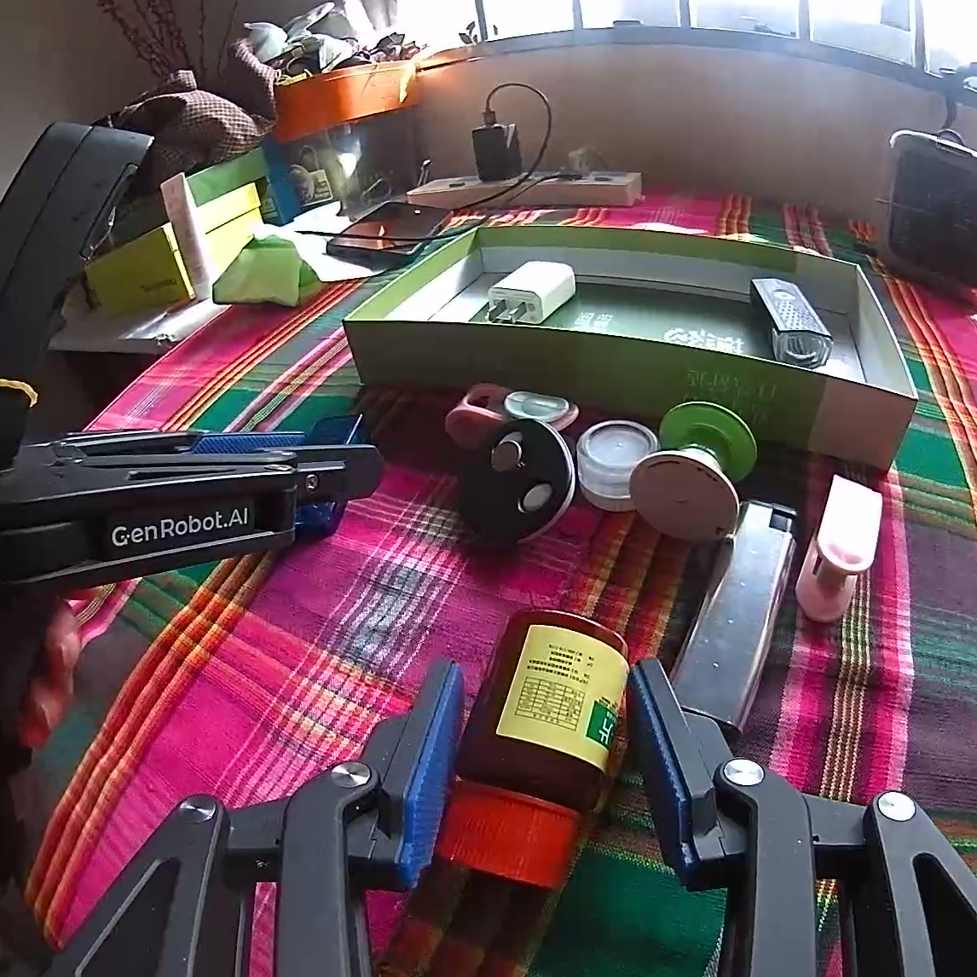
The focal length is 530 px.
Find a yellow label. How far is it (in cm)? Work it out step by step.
Position in the image: (569, 679)
Edge pixels: (513, 677), (618, 710)
Apparent span = sqrt((618 - 513)^2 + (710 - 677)^2) = 110 px
True span ≈ 2.3 cm
Depth = focal length * true span / apparent span = 530 * 2.3 / 110 = 11.1 cm
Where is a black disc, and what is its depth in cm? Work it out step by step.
Position in the image: (517, 483)
Edge pixels: (467, 526), (565, 443)
Apparent span = sqrt((565 - 467)^2 + (526 - 443)^2) = 128 px
True span ≈ 4.0 cm
Depth = focal length * true span / apparent span = 530 * 4.0 / 128 = 16.6 cm
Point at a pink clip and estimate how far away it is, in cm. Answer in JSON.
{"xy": [843, 545], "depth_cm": 12.4}
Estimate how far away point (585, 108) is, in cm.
48.6
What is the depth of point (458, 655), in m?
0.141
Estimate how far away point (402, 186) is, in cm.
62.4
